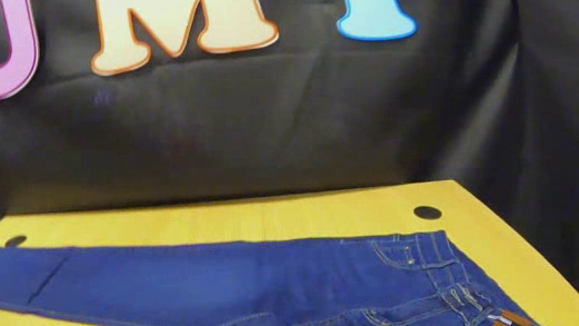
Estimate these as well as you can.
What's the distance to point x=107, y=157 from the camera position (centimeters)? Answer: 66.5 centimeters
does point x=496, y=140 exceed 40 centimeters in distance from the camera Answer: yes
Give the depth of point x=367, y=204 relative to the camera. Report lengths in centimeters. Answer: 70.8 centimeters
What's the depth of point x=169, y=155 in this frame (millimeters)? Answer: 695 millimeters
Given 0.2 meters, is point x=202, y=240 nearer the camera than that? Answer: no
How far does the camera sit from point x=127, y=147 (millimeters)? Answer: 667 millimeters
